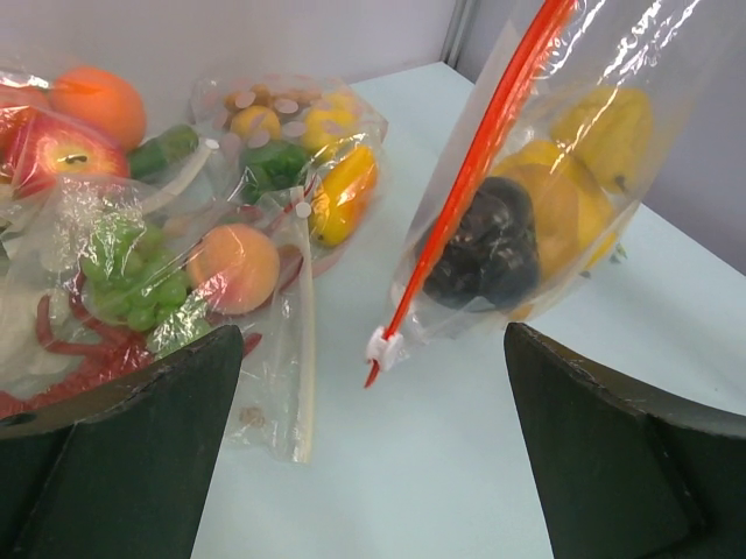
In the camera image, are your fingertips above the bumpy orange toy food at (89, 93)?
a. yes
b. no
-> b. no
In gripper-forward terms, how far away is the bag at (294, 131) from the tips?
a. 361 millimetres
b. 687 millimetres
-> a. 361 millimetres
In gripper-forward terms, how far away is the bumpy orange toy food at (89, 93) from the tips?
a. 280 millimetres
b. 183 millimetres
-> a. 280 millimetres
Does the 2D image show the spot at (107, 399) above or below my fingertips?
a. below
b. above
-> a. below
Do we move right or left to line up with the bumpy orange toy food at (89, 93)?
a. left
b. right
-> a. left
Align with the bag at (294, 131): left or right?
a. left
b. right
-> a. left
